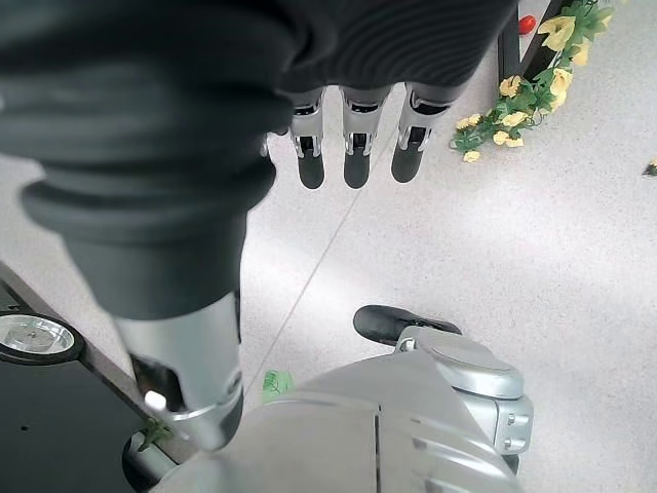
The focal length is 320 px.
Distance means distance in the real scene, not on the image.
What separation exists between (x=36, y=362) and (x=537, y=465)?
0.95 metres

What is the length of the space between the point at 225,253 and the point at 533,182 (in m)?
0.67

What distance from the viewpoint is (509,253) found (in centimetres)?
56.9

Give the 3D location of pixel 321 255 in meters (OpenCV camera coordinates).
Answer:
(0.019, -0.014, 0.654)

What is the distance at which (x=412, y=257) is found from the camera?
2.000ft

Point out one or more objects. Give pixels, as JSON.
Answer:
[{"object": "grey floor", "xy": [534, 257]}]

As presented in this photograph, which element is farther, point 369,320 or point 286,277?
point 286,277

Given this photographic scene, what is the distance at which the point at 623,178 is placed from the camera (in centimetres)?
53.5

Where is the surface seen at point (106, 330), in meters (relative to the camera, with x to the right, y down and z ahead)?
(-0.479, 0.158, 0.756)

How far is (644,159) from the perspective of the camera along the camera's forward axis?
52.8 centimetres

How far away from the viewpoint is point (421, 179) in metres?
0.62

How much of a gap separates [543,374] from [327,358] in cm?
36.3

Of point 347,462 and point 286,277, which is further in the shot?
point 286,277

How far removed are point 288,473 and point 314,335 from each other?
0.54 metres

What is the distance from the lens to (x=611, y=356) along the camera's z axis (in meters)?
0.52

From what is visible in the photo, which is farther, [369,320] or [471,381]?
[369,320]

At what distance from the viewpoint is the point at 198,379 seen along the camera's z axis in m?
0.07

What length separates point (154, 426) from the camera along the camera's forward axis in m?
0.67
